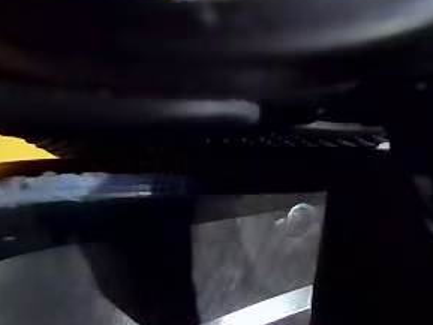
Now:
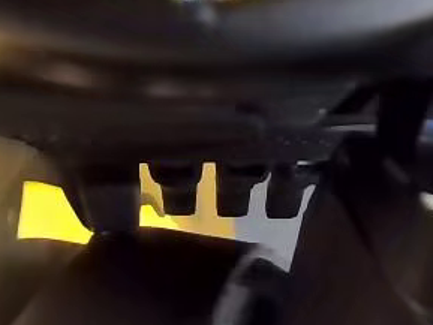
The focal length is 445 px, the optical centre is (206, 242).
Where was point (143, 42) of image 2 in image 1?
on the gripper
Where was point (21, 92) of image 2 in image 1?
on the gripper
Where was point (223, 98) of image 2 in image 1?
on the gripper
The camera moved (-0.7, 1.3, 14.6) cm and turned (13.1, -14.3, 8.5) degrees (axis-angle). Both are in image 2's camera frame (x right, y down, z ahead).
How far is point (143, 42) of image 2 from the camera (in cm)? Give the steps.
Same point in image 1: it moves with the camera, so can't triangulate
Depth ≈ 4.7 cm
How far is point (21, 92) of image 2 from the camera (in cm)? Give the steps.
Same point in image 1: it moves with the camera, so can't triangulate
Depth ≈ 5.7 cm
